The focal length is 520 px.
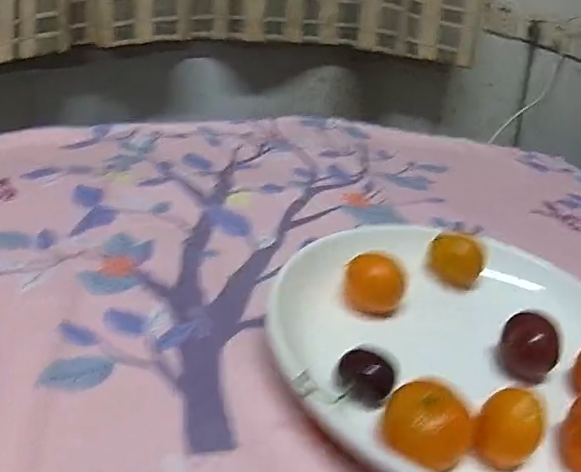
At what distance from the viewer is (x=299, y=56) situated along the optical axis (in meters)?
1.059

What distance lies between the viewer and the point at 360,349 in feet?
0.817

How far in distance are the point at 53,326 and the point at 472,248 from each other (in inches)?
11.06

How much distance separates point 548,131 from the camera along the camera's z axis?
1.214m

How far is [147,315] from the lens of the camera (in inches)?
12.02

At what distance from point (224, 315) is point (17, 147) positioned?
40.7cm

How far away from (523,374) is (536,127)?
3.680 ft

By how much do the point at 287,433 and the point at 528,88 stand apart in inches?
47.35

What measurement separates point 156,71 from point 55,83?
211 millimetres

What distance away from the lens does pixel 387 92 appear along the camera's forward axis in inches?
44.42

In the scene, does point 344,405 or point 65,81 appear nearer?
point 344,405

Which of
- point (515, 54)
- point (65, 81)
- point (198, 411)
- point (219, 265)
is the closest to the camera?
point (198, 411)

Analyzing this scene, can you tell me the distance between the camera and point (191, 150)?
22.19 inches

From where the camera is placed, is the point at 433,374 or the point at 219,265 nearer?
the point at 433,374

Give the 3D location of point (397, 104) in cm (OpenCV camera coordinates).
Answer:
(23.9, -30.6, 114.2)

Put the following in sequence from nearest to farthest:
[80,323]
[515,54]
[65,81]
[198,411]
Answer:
1. [198,411]
2. [80,323]
3. [65,81]
4. [515,54]

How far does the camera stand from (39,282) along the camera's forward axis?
32.3cm

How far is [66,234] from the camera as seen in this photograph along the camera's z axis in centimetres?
38.4

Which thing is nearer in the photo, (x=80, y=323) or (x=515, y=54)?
(x=80, y=323)

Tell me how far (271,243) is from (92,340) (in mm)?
164

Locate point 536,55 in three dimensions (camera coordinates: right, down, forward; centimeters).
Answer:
(59.7, -47.9, 113.2)

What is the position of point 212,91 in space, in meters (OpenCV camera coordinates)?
(-0.158, -0.309, 1.056)

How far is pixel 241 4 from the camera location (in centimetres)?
91.7
